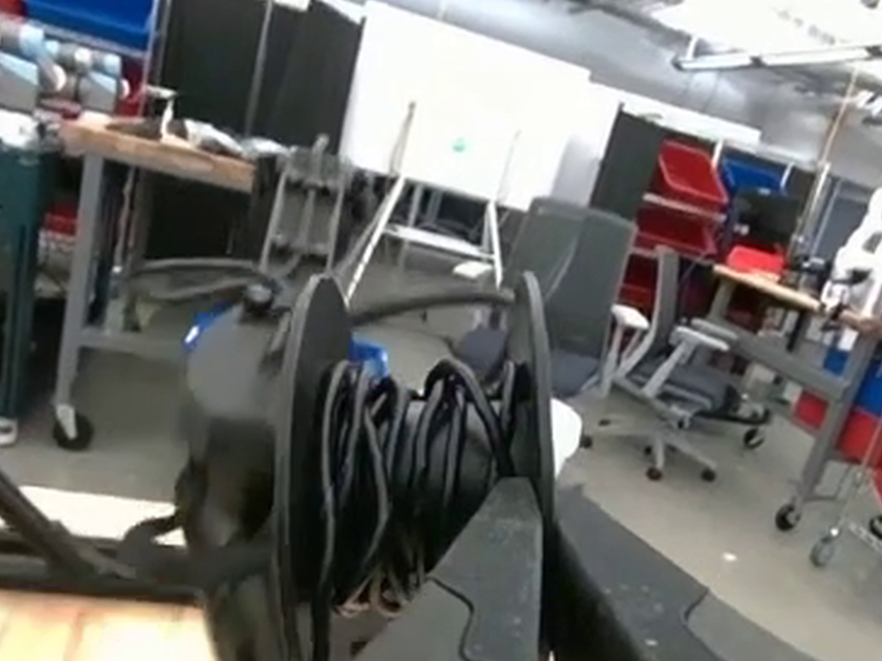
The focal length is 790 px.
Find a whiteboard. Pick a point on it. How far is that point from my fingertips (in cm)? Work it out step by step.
Where the fingertips would meet: at (545, 517), depth: about 10.9 cm
Whiteboard: at (495, 93), depth: about 477.4 cm
Forward = object depth - fingertip depth = 477.4 - 10.9 = 466.5 cm
Right of the fingertips: about 15.1 cm
Down from the fingertips: about -179.2 cm
Straight-line distance = sqrt(forward^2 + right^2 + down^2) = sqrt(466.5^2 + 15.1^2 + (-179.2)^2) = 500.0 cm
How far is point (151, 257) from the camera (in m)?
3.36
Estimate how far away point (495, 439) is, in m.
0.12
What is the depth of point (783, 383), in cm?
402.3
